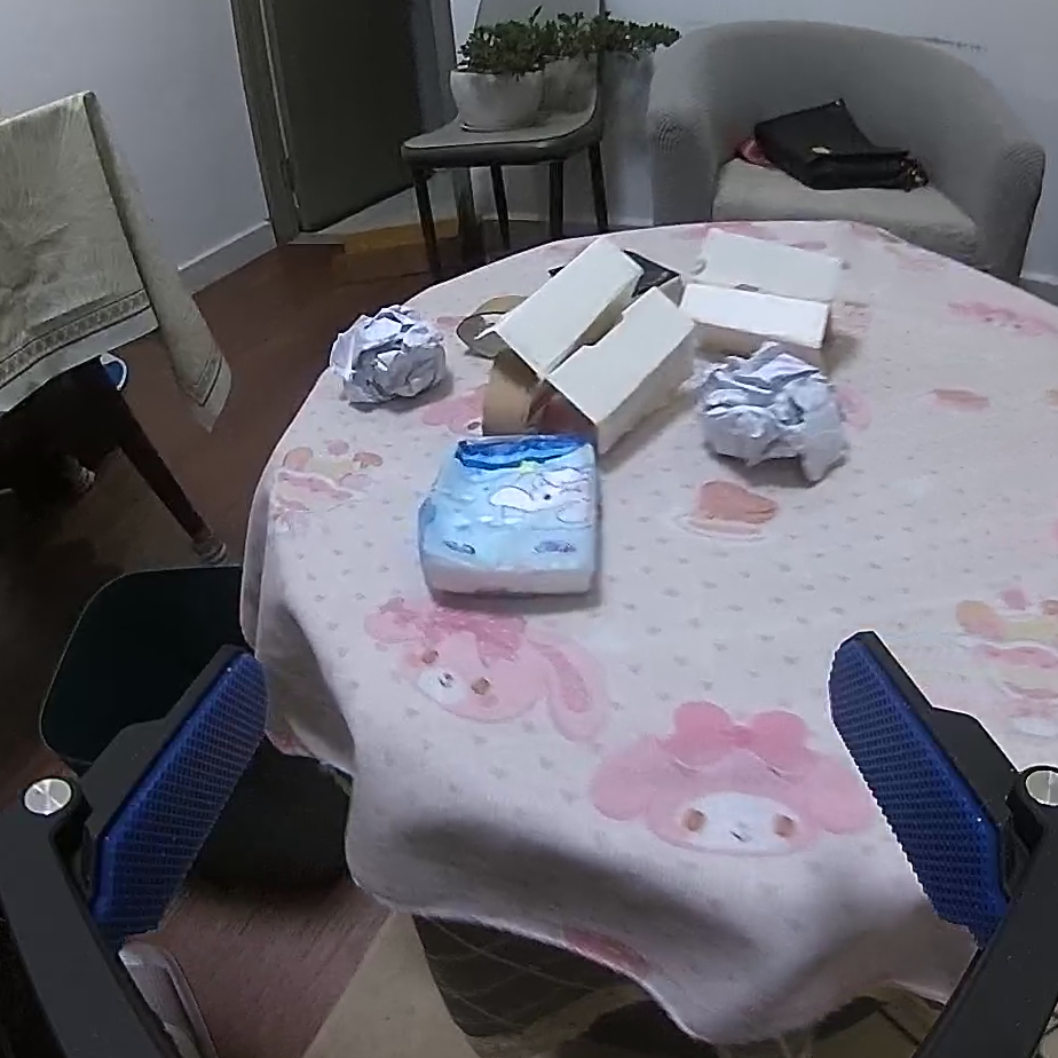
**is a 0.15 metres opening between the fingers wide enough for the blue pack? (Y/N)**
Y.

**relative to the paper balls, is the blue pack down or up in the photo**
Down.

